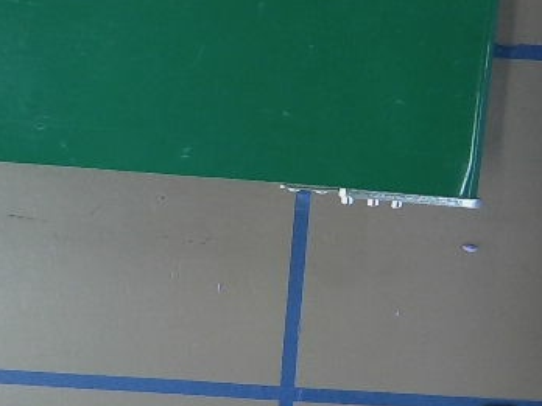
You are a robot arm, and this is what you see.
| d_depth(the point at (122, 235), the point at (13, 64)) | 9.1cm |
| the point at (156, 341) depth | 48.4cm |
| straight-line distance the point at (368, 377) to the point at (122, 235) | 19.1cm |
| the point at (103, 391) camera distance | 48.7cm |
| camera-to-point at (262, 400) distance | 49.8cm |
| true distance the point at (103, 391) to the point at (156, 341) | 5.0cm |
